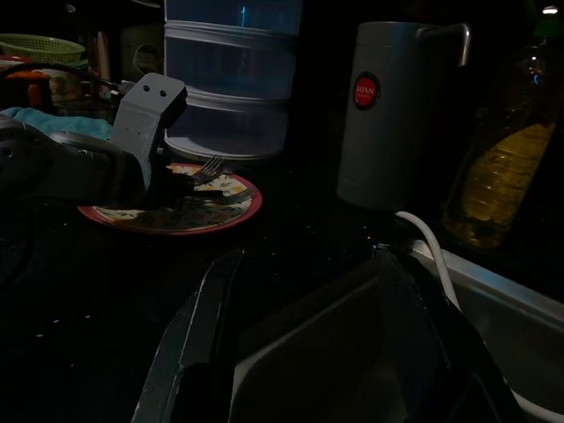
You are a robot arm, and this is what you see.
Point x=517, y=133 appears at a camera distance of four hundred five millimetres.
Point x=361, y=297 has a depth from the camera of three hundred eighty-nine millimetres.
By my estimate, point x=293, y=40 is five hundred seventy-seven millimetres from the camera.
